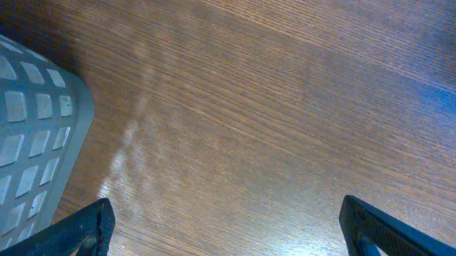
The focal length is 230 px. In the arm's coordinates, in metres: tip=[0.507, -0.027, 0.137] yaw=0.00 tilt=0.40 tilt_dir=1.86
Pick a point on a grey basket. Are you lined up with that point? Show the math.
Grey basket: pixel (46, 100)
Spot straight below the gripper: (243, 151)
Gap right in the picture ~ -0.149 m
Gap up in the picture ~ 0.048 m
Picture right, in the arm's axes = (cos(yaw), sin(yaw)) = (cos(0.00), sin(0.00)) = (1.000, 0.000)
Picture up, in the arm's axes = (-sin(yaw), cos(yaw)) = (0.000, 1.000)
Move = gap right * picture right + gap up * picture up = -0.149 * (1.000, 0.000) + 0.048 * (0.000, 1.000) = (-0.149, 0.048) m
New position = tip + move = (0.507, -0.027) + (-0.149, 0.048) = (0.358, 0.021) m
Distance to move = sqrt((-0.149)**2 + 0.048**2) = 0.157 m
Lined up (within 0.02 m)? 0.157 >= 0.02, so no
